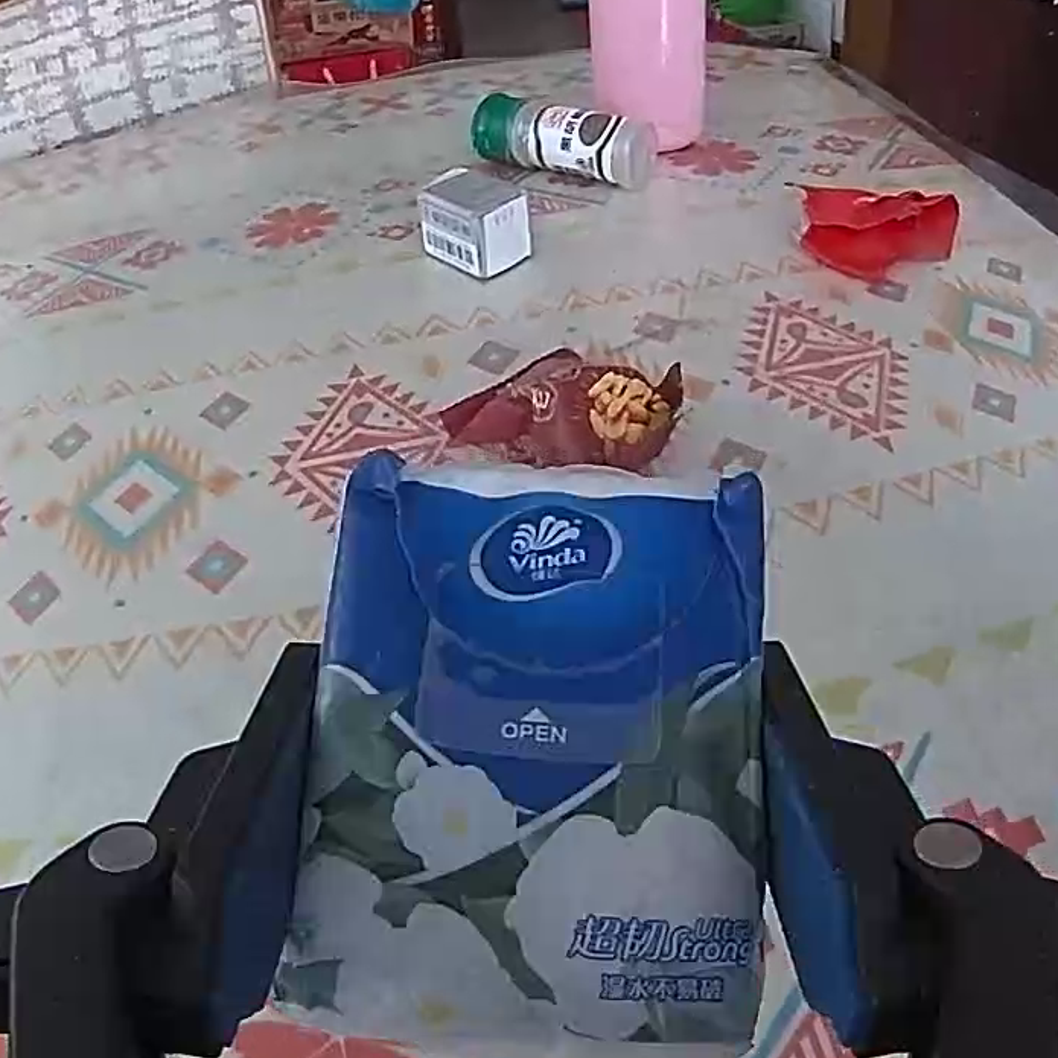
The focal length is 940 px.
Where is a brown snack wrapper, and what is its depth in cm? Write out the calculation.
Location: (564, 407)
Edges: (466, 396), (676, 424)
Span in the image = sqrt((676 - 466)^2 + (424 - 396)^2) = 212 px
Actual span: about 7.5 cm
Depth = focal length * actual span / span in the image = 940 * 7.5 / 212 = 33.3 cm
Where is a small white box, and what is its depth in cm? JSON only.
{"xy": [474, 226], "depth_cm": 42.8}
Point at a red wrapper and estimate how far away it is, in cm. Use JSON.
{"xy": [877, 226], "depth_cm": 43.2}
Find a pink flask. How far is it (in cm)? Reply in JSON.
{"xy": [644, 20], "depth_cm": 49.6}
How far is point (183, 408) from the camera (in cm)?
38.2
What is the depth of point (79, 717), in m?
0.259
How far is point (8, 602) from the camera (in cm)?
29.8
